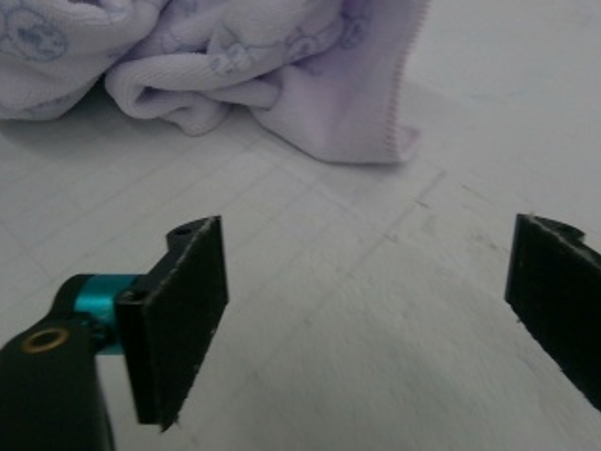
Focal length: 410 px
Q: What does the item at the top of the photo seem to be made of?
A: Soft, fuzzy fabric
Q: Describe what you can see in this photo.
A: A crumpled pale purple cloth with bluish printed designs lies on a whitish surface at the top of the view. Two dark gripper fingers reach in from the left and right sides, with a shiny teal part beside the left one. The surface between the fingers is empty apart from some faint lines and marks.
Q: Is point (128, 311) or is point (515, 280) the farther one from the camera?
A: point (515, 280)
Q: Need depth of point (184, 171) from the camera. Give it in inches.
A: 7 inches
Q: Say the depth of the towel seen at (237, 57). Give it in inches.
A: 6 inches
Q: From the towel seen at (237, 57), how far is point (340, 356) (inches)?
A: 5 inches
